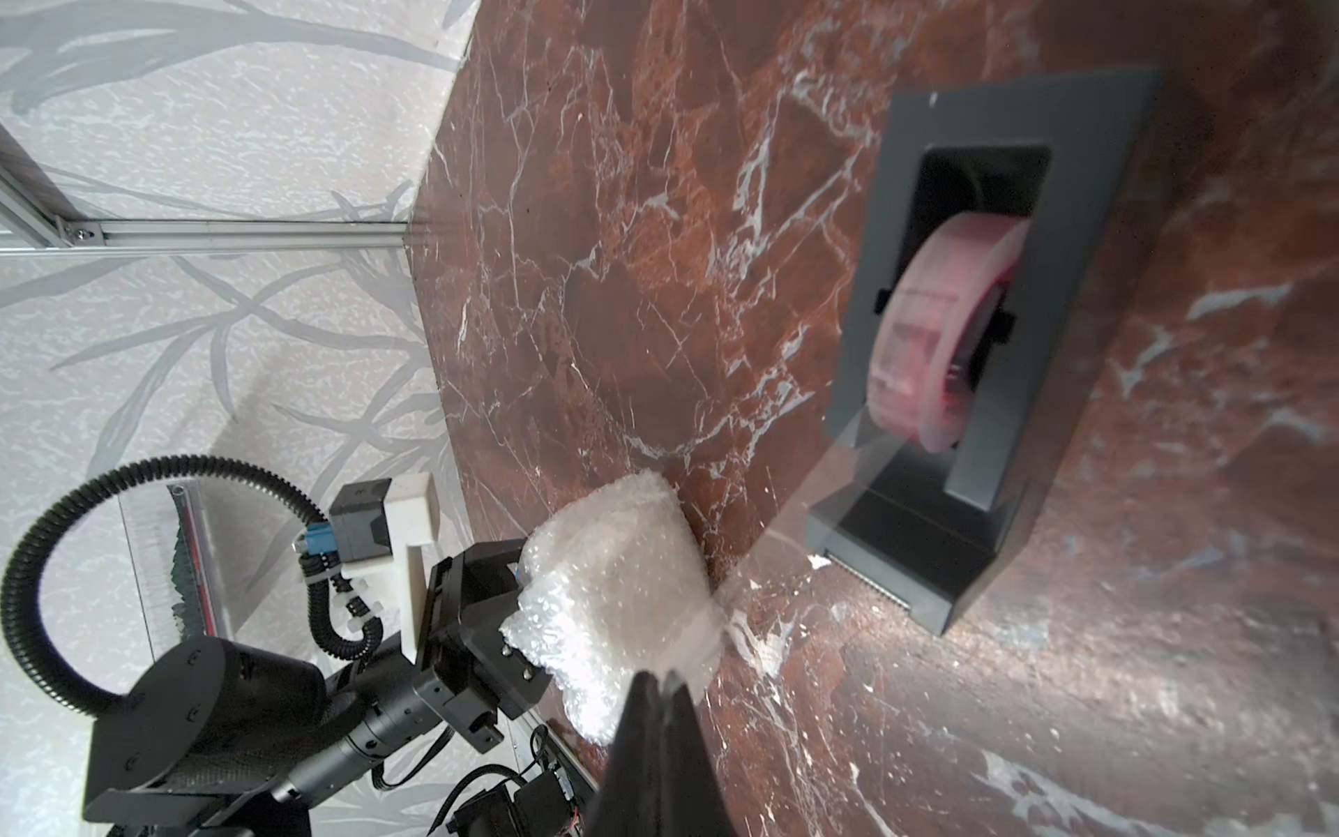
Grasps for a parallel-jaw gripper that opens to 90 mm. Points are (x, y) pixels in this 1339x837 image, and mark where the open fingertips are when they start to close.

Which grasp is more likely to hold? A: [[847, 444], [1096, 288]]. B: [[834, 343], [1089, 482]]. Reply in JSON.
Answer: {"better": "B", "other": "too_narrow"}

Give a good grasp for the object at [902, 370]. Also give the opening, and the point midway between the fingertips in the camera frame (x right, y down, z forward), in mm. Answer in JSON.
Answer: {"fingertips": [[830, 345], [1115, 439]], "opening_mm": 69, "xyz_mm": [76, -9, 122]}

